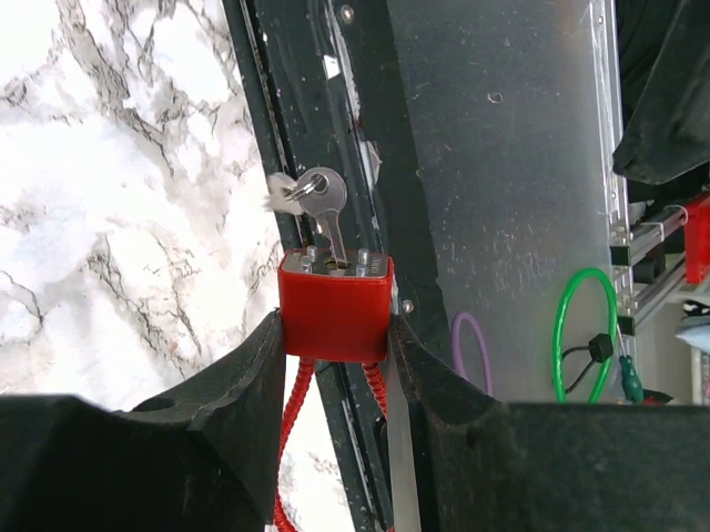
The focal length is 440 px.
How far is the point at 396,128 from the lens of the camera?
14.54 inches

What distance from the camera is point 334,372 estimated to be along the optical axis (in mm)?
352

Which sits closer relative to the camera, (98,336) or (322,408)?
(98,336)

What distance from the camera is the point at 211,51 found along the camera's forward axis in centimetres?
27.1

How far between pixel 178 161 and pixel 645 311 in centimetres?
74.0

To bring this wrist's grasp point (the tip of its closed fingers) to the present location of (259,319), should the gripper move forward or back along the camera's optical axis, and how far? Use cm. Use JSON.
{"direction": "forward", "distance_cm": 15.3}

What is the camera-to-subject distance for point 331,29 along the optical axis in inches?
12.80

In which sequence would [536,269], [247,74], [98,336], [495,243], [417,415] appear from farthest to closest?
[536,269] → [495,243] → [247,74] → [98,336] → [417,415]

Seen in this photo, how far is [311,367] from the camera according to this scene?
0.149 m

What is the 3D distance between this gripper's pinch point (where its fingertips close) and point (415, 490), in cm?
7.9

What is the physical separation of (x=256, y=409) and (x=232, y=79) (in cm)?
25.1

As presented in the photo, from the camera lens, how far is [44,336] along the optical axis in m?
0.225

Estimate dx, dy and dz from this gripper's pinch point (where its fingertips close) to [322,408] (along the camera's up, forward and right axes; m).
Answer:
(-0.089, 0.190, -0.022)

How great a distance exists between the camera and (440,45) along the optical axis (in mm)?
399

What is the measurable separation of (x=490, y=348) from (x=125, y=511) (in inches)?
18.27

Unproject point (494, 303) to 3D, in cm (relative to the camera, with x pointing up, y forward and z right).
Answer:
(-3.5, 47.3, 14.8)

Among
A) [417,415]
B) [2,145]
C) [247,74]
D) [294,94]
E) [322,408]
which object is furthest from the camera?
[322,408]

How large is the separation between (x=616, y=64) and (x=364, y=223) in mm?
532

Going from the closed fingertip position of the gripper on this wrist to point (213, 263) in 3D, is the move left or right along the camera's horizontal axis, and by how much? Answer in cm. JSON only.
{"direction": "left", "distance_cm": 8.7}

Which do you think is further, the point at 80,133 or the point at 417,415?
the point at 80,133

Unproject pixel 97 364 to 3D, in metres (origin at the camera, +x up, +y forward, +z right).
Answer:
(-0.052, 0.241, -0.146)

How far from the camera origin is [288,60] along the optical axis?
1.005ft

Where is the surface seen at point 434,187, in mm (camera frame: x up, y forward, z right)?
(78, 404, 71)

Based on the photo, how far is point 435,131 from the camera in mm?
401

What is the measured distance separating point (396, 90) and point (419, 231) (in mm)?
122

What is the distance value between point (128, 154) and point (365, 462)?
0.302 metres

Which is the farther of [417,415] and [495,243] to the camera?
[495,243]
